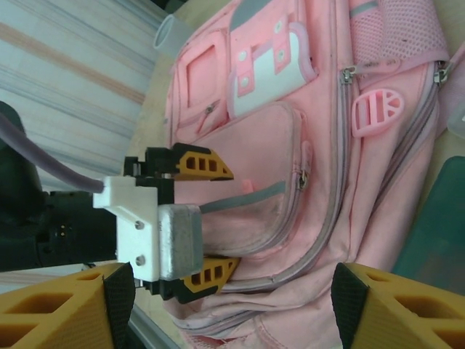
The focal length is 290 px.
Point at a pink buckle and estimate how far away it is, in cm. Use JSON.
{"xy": [380, 107], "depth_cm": 21.3}
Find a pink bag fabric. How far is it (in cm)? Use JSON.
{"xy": [312, 97], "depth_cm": 25.8}
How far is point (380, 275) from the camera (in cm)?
8.0
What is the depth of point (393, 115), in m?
0.202
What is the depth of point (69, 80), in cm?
71.4
